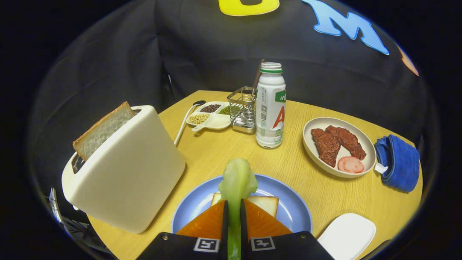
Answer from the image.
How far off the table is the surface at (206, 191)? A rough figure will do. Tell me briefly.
Its height is 27 millimetres.
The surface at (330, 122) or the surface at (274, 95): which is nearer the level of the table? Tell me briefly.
It's the surface at (330, 122).
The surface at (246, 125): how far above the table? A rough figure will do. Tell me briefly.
It's 28 millimetres up.
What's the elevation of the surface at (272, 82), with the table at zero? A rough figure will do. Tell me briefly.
It's 169 millimetres up.
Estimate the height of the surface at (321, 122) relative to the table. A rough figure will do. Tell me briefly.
It's 25 millimetres up.
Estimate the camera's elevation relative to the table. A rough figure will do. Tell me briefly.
It's 231 millimetres up.
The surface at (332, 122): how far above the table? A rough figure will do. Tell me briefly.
It's 28 millimetres up.
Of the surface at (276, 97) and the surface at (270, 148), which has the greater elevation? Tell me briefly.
It's the surface at (276, 97).
